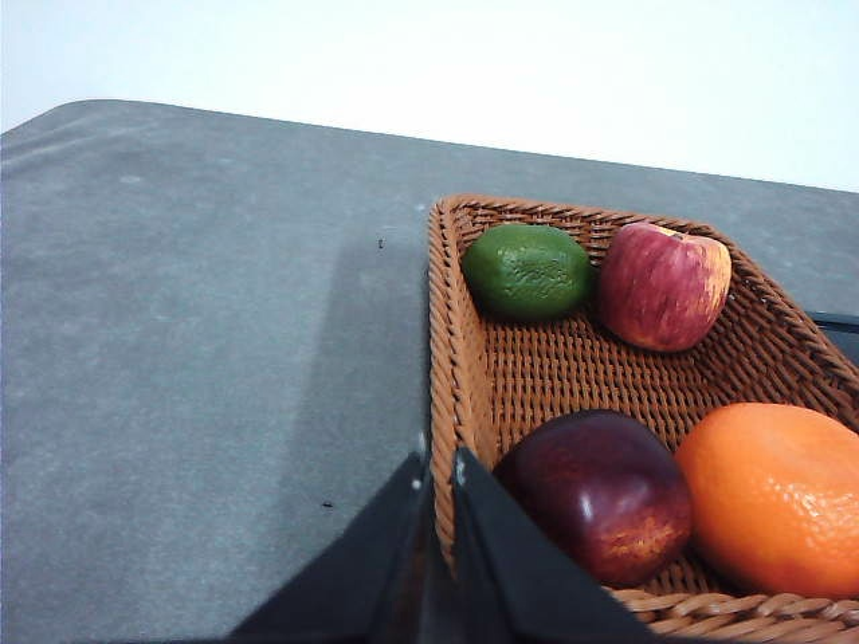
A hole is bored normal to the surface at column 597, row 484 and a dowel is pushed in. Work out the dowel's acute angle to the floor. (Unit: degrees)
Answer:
Around 65°.
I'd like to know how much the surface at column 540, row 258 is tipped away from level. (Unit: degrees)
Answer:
Around 44°.
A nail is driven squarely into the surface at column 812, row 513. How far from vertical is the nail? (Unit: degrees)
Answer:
Around 39°.
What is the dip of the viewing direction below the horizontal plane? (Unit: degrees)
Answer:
Around 33°.
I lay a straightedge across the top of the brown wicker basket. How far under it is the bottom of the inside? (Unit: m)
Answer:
Around 0.055 metres.
